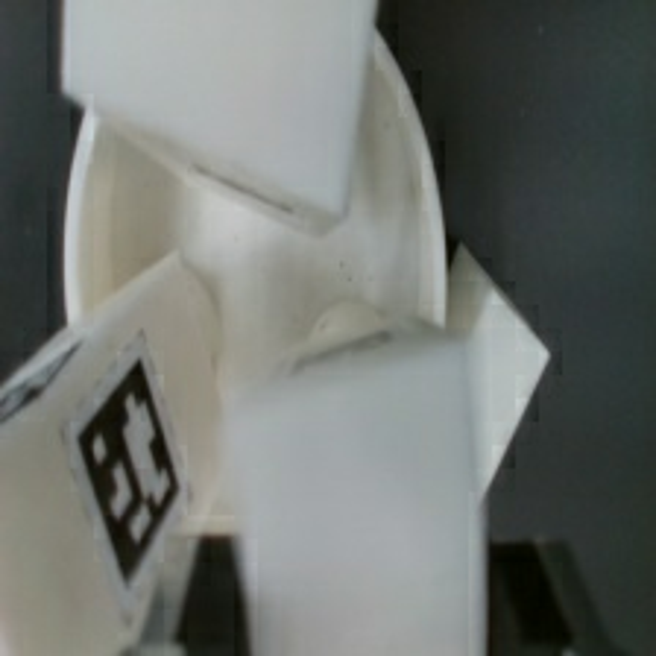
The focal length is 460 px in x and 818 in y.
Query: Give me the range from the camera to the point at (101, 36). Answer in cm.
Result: 5.7
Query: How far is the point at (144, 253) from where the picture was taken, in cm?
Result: 14.4
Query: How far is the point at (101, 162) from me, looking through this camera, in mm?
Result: 125
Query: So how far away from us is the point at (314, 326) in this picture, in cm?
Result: 15.1
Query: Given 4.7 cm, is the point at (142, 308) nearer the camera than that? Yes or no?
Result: no
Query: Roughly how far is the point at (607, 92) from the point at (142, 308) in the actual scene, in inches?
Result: 5.6
